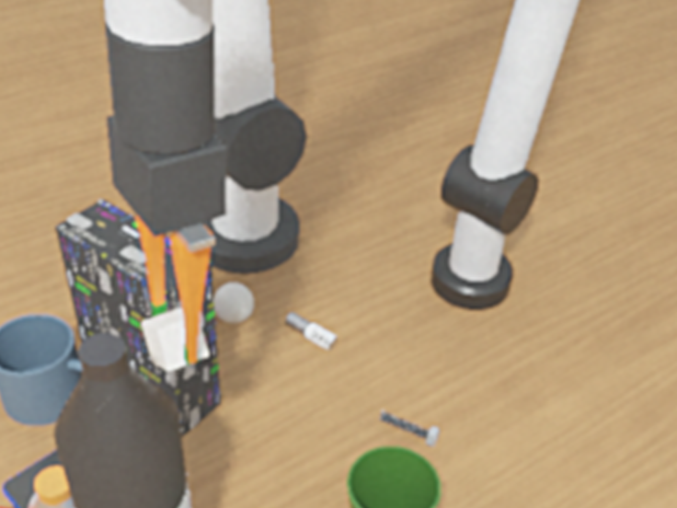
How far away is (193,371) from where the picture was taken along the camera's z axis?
83.8 centimetres

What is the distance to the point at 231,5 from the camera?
87.1 cm

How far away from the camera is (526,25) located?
86.3 cm

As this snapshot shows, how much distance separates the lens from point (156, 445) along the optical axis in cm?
57.8

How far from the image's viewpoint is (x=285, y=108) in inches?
37.94

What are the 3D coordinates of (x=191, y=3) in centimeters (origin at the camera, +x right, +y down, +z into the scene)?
(-8.0, -13.6, 46.7)

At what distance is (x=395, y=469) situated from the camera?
78.1 cm

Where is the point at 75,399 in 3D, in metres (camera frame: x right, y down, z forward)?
(-0.178, 0.099, 0.566)

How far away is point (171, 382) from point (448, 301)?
14.94 inches

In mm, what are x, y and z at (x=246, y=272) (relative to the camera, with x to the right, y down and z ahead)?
(-117, 24, 1071)

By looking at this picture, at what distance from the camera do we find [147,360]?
0.832 m

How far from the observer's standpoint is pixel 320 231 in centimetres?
115.4

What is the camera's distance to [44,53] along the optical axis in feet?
4.913
